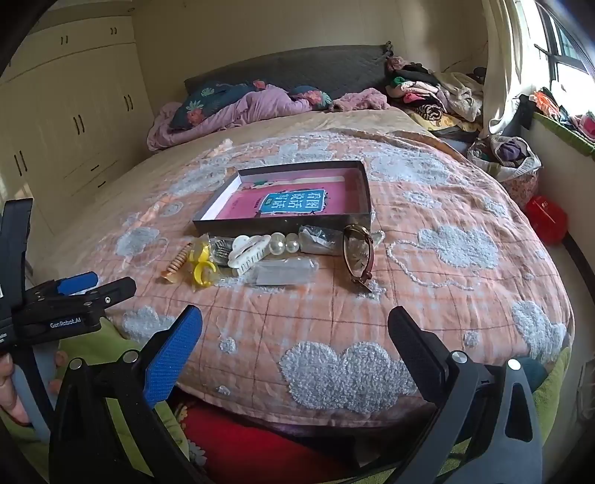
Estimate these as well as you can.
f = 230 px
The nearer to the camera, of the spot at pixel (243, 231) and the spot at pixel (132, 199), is the spot at pixel (243, 231).
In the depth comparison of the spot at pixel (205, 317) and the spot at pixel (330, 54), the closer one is the spot at pixel (205, 317).
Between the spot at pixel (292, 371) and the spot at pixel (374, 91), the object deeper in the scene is the spot at pixel (374, 91).
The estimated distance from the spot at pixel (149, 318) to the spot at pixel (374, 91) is 1.910 m.
